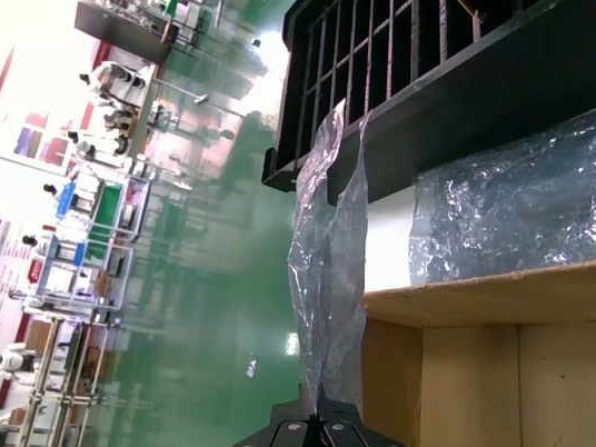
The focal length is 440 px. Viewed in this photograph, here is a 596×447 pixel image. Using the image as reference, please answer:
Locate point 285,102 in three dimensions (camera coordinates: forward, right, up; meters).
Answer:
(0.709, -0.020, 0.194)

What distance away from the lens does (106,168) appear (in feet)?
21.778

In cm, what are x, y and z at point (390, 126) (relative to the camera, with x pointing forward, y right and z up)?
(47.8, 10.1, 10.5)

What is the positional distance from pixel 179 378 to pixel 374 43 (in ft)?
11.801

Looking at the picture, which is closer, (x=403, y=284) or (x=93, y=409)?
(x=403, y=284)

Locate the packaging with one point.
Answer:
(329, 249)

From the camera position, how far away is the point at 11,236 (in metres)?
6.701

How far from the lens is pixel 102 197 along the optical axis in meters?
6.354

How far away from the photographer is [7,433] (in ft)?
19.084

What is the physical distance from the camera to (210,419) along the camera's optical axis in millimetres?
2915

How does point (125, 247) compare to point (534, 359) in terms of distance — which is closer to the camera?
point (534, 359)

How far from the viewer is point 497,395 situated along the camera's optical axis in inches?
16.57

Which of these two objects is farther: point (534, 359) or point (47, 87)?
point (47, 87)

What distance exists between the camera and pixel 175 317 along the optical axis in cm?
418.9

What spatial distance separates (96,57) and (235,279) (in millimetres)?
6021

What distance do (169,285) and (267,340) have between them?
96.00 inches

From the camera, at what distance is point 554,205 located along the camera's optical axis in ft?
1.360

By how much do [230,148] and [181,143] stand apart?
1.980 meters
